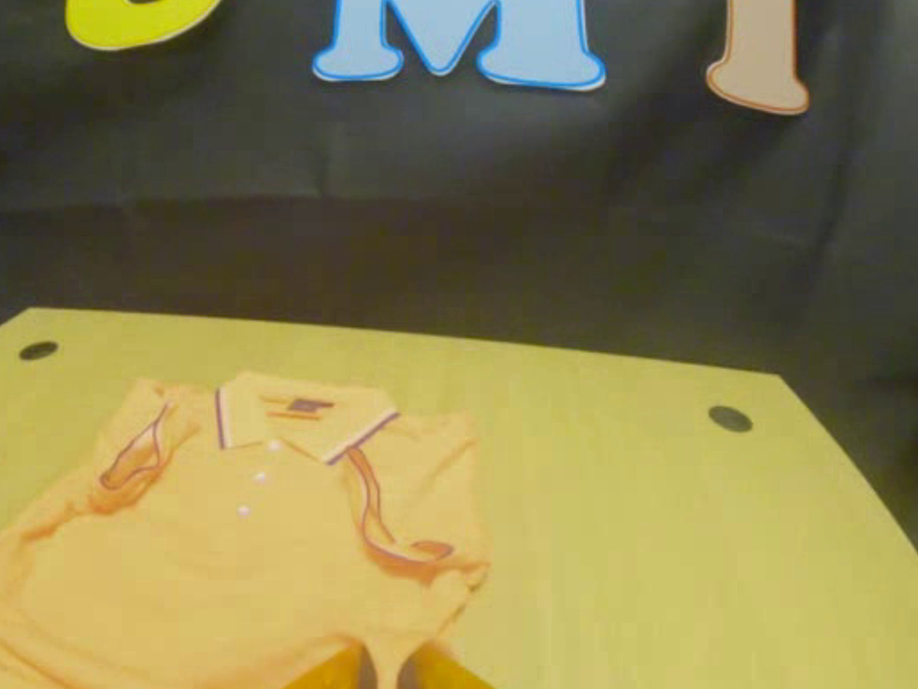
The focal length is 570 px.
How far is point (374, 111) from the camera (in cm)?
59.6
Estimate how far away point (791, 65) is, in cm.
42.2
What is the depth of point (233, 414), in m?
0.510
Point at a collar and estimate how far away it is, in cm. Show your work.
Pixel: (272, 408)
Edges: (215, 407), (378, 430)
Apparent size = √((378 - 215)² + (430 - 407)²) = 165 px
Physical size ≈ 15.5 cm
Distance from the camera = focal length × physical size / apparent size = 570 × 15.5 / 165 = 53.5 cm
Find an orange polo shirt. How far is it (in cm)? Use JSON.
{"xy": [256, 534], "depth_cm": 38.4}
